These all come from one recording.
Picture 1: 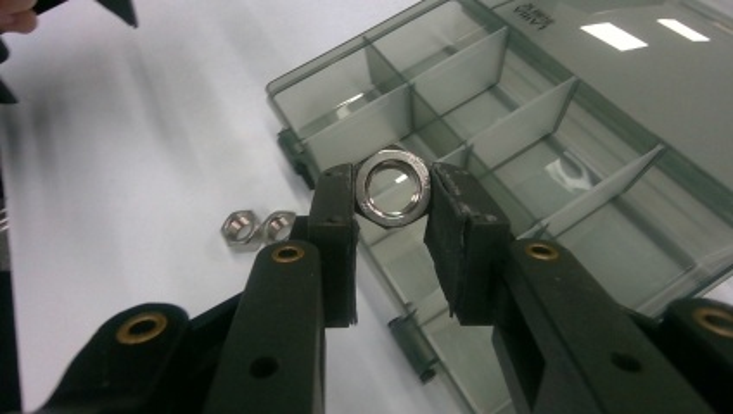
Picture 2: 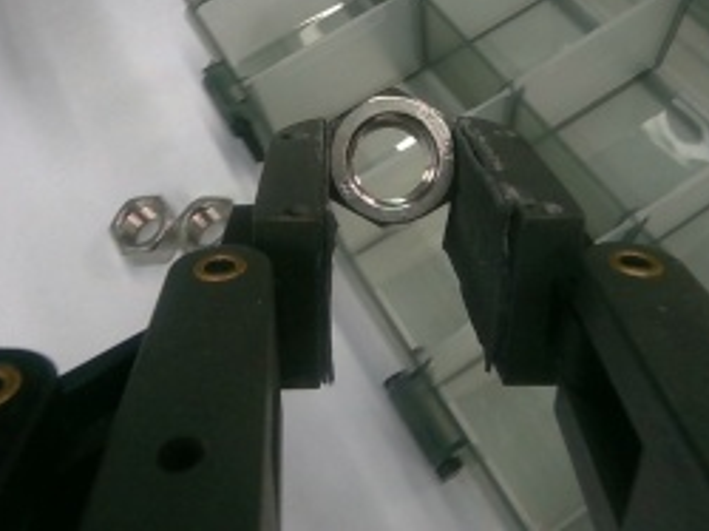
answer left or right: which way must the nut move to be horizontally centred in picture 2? Right
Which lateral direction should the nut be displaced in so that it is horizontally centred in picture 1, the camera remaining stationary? Right
